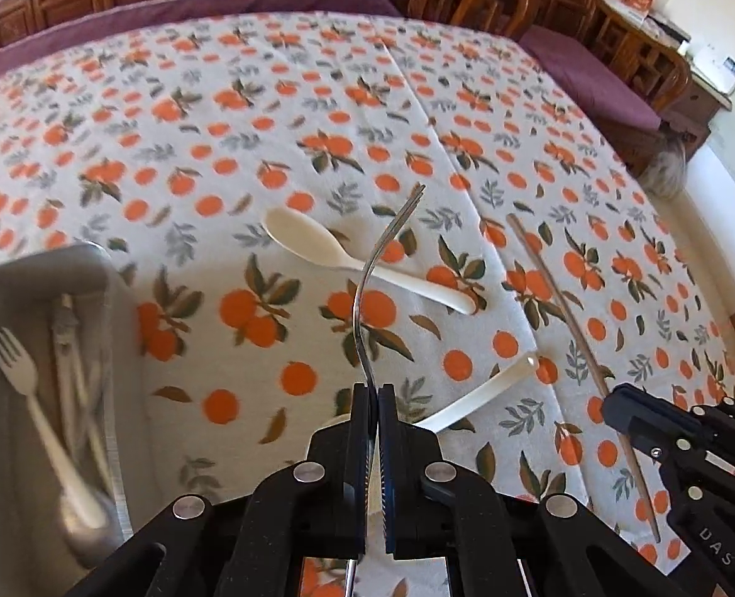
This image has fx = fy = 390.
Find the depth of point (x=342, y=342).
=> 0.239 metres
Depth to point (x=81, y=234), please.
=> 0.240 metres
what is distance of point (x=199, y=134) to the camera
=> 0.310 metres
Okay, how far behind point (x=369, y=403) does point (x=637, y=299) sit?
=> 0.197 metres
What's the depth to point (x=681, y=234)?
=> 1.273 metres
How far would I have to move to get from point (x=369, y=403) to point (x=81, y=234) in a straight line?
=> 0.272 metres
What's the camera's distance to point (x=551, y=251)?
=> 0.312 metres
